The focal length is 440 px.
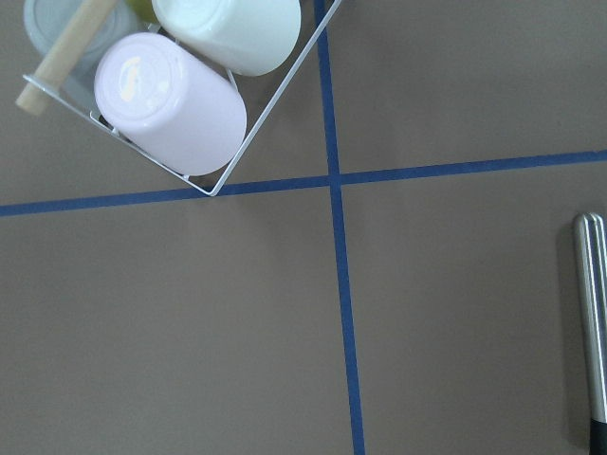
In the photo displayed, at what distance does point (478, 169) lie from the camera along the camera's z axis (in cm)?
39.6

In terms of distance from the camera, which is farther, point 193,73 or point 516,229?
point 516,229

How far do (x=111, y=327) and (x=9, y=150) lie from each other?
0.630 feet

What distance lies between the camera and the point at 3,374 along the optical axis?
40.0cm

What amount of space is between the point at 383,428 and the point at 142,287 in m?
0.249

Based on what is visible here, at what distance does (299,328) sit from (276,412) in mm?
77

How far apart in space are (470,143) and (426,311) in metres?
0.156

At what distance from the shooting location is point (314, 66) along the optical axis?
40.6cm

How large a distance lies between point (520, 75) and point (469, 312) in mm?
219

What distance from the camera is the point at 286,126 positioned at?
40.4 cm

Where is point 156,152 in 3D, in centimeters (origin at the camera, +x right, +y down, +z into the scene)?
(-9.2, -4.9, 27.6)

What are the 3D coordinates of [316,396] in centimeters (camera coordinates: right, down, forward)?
(1.1, 14.8, 39.0)

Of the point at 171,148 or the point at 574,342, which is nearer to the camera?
the point at 171,148

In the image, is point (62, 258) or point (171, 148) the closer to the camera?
point (171, 148)

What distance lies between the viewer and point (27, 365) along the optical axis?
0.400m

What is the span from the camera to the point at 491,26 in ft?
1.318

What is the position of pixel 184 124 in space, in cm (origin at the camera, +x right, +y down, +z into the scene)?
(-6.9, -6.1, 25.6)

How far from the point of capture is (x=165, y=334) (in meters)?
0.397

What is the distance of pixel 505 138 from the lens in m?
0.396

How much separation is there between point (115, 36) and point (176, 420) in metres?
0.314

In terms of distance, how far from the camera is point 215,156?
30.0 cm
